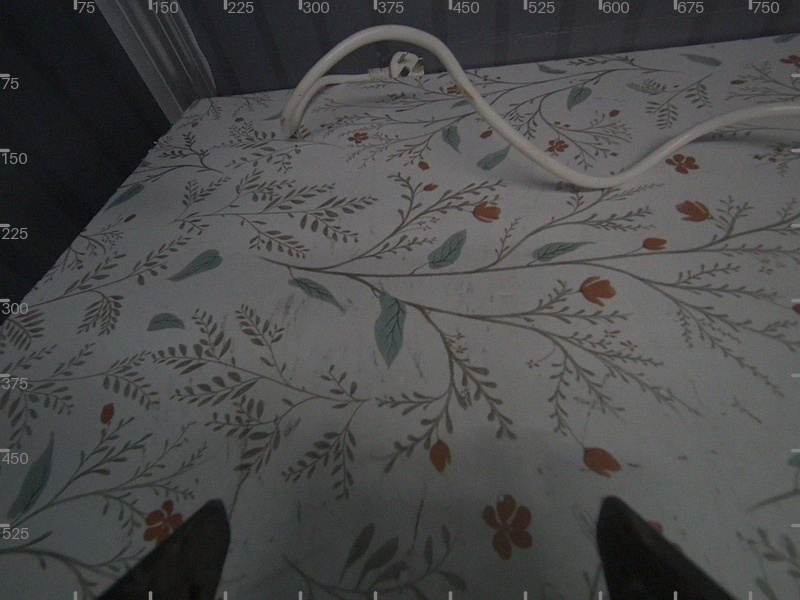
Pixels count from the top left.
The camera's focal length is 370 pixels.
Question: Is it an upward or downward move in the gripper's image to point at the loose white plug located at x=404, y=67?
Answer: Up.

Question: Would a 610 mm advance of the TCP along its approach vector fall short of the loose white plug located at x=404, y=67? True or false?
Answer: False.

